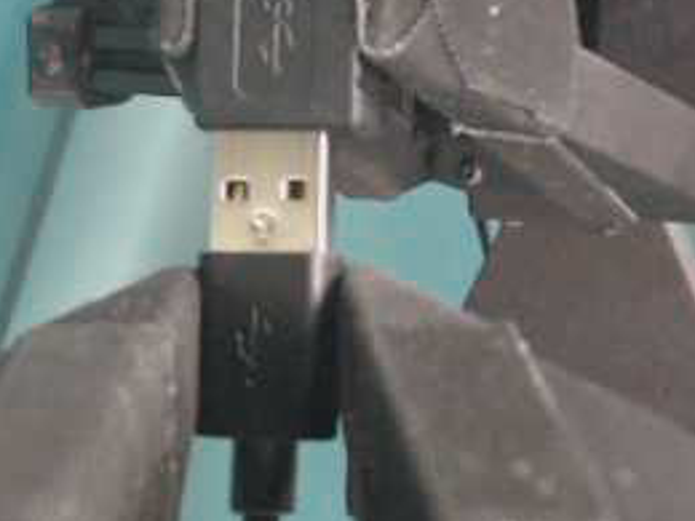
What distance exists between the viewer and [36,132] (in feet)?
1.484

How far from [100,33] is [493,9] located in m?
0.110

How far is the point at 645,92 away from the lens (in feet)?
0.478

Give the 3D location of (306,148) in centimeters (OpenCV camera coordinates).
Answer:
(-0.4, -1.0, 15.0)

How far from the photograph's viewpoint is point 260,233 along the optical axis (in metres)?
0.153

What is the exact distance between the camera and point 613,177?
0.152 metres

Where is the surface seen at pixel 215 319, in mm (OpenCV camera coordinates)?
(-12, 5, 154)

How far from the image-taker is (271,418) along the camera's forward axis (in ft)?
0.510

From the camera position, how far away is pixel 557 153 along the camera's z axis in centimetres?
14.3

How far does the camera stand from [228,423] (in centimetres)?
15.6

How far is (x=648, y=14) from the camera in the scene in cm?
17.1

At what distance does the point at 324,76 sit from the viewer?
4.96 inches

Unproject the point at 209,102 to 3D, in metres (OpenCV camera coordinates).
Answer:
(-0.011, -0.013, 0.145)
